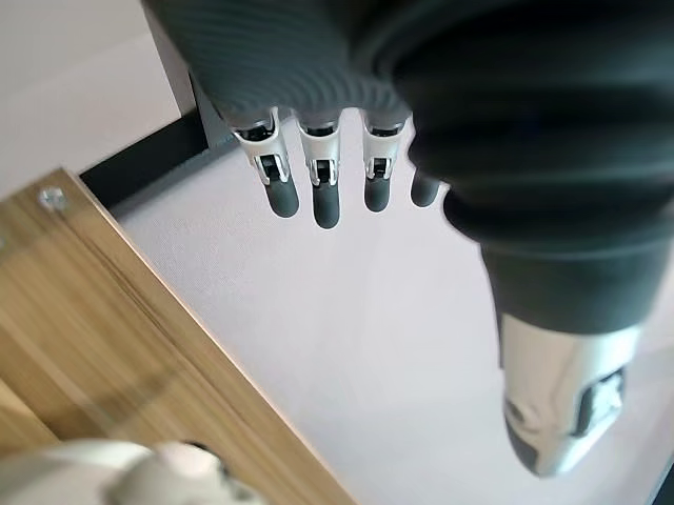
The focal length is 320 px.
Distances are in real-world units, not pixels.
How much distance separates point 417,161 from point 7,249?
0.437 feet

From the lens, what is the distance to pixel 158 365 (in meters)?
0.115

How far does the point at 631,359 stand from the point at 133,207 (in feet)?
1.424

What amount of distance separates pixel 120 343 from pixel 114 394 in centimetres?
1.7

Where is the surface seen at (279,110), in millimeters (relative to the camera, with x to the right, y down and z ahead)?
(-37, -83, 177)

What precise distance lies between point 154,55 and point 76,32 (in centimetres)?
3.2

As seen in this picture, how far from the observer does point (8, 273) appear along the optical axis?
0.338 feet

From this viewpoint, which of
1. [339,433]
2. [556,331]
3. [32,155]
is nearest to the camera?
[556,331]

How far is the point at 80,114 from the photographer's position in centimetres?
13.9

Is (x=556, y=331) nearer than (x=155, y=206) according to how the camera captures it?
Yes

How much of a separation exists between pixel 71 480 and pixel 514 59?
113mm

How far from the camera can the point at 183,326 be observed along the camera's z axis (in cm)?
12.0

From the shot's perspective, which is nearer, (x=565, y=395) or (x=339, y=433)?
(x=565, y=395)

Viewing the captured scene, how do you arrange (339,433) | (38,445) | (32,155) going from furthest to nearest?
(339,433), (32,155), (38,445)

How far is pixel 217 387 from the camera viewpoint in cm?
12.1

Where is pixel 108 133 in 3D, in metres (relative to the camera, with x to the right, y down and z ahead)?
(-0.105, -0.057, 0.141)

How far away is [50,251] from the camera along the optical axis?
0.108 metres

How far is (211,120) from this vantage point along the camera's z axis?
0.455 ft

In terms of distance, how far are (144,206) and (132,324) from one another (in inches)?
2.65

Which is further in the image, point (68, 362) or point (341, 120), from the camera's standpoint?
point (341, 120)

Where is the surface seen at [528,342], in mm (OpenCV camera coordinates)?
(37, 17, 65)

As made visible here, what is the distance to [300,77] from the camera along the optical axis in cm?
6.2

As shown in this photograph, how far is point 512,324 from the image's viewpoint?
0.214 feet
